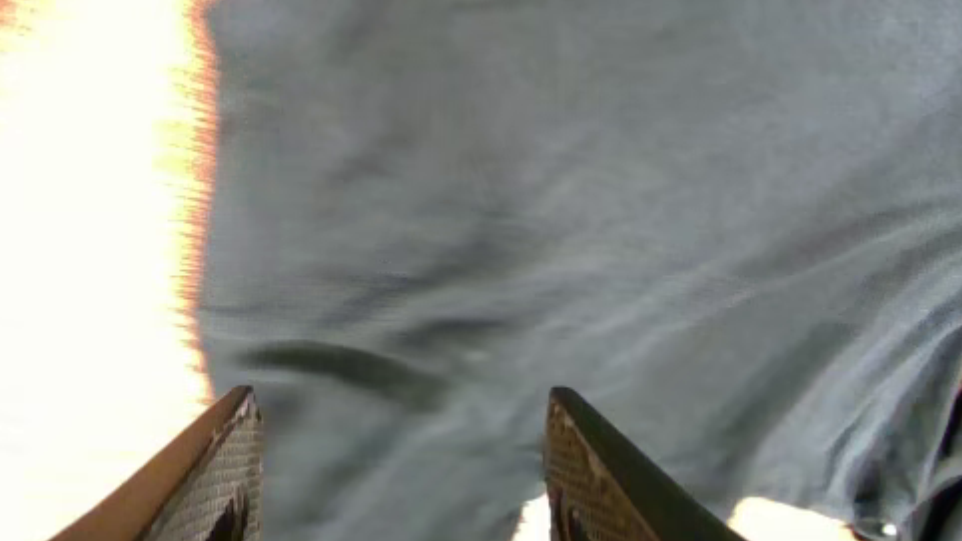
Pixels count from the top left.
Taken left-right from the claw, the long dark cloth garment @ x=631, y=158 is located 8.5 centimetres right.
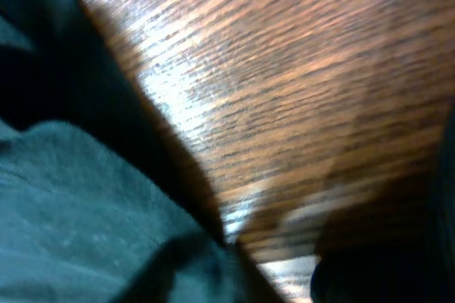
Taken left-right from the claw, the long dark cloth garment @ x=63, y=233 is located 5.4 centimetres left.
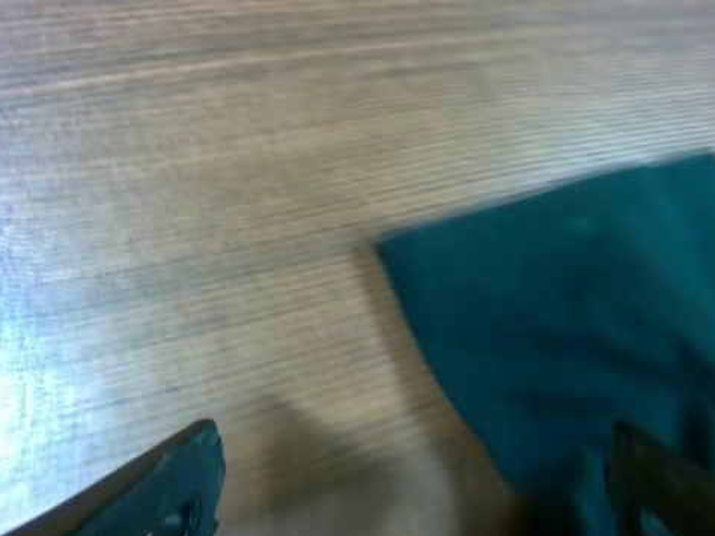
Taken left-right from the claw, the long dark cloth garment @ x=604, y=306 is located 5.7 centimetres right.
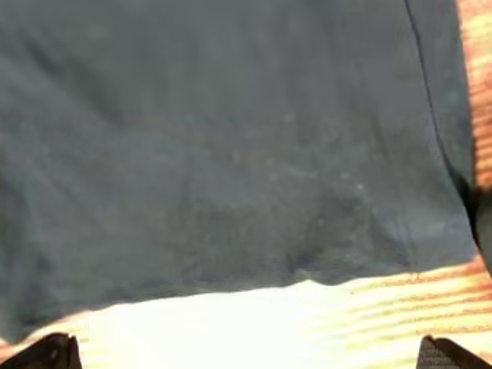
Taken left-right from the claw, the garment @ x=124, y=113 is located 5.4 centimetres left.
